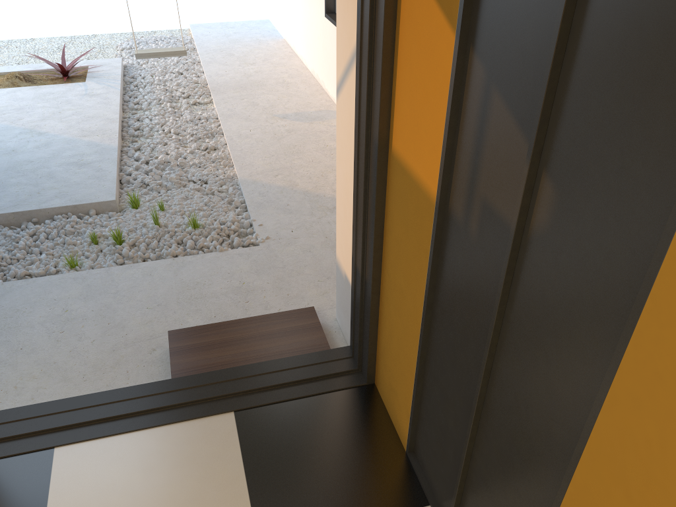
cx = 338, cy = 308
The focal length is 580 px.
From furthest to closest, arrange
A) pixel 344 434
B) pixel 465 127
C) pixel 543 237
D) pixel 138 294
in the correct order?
pixel 138 294 > pixel 344 434 > pixel 465 127 > pixel 543 237

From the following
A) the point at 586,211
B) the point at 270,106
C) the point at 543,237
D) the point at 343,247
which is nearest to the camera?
the point at 586,211

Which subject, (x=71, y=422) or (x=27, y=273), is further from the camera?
(x=27, y=273)

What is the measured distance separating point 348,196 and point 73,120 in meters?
3.61

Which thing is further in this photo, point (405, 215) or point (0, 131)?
point (0, 131)

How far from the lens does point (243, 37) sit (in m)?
7.26

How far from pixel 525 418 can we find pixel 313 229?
2.54 m

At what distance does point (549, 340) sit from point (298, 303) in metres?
2.02

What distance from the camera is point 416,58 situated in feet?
4.83

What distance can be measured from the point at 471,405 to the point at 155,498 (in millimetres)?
1144

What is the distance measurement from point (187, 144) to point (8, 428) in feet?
10.4

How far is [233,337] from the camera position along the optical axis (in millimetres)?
2694

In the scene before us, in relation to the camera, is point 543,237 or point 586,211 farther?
point 543,237

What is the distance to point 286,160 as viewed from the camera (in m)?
4.44

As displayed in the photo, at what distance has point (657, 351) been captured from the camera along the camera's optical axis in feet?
2.74

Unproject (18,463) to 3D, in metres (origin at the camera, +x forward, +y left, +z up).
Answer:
(2.10, 1.15, -0.56)

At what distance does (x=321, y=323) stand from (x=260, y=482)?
106 cm

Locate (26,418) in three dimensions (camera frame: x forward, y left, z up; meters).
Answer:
(2.24, 1.20, -0.42)

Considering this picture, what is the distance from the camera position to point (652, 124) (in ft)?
2.63

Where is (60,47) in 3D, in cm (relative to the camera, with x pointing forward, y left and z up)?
(706, 336, 316)

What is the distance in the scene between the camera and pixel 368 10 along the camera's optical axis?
1608mm

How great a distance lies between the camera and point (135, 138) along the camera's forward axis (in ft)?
16.1

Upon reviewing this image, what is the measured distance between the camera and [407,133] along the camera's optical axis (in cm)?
162
